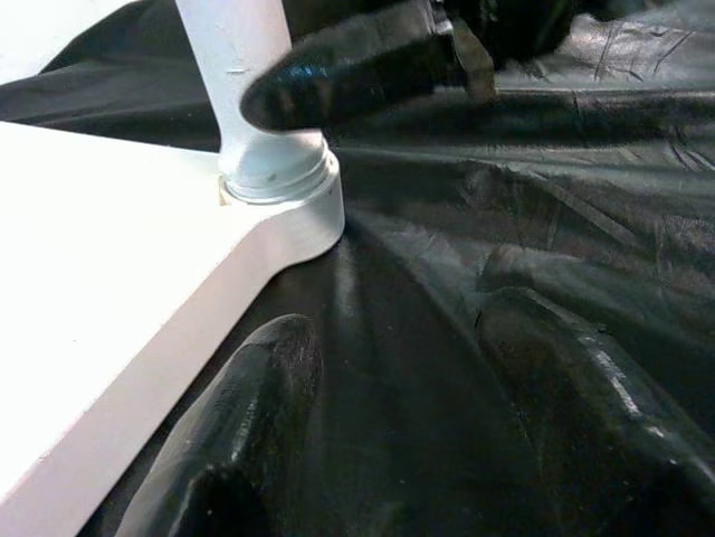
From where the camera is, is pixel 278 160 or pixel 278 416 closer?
pixel 278 416

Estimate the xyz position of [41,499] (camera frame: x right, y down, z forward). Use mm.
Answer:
(-83, 60, 116)

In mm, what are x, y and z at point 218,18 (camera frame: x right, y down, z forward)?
(-42, -72, 131)

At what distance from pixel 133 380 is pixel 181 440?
0.295 feet

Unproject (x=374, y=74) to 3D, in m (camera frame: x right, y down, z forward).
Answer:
(0.004, -0.053, 0.125)

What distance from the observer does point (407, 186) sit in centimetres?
23.9

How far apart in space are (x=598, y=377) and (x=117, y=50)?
20.60 inches

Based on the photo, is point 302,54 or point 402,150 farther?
point 402,150

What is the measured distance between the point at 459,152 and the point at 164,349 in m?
0.183

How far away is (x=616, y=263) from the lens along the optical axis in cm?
18.2

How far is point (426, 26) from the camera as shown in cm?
12.3

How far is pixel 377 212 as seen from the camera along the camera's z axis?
22.9cm

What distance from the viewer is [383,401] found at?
154mm

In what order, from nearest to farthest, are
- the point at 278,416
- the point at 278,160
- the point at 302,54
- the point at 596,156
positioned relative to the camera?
the point at 278,416
the point at 302,54
the point at 278,160
the point at 596,156

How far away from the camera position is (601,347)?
0.069m

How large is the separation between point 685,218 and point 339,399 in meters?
0.166

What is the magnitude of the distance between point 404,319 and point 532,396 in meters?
0.100

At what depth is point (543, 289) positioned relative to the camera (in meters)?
0.179

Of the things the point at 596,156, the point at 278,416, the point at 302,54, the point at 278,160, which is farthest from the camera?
the point at 596,156

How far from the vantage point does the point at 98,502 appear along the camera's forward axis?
0.133 meters

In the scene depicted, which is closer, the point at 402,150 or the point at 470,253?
the point at 470,253

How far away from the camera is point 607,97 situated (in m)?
0.270

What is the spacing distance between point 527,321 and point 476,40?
0.088 metres
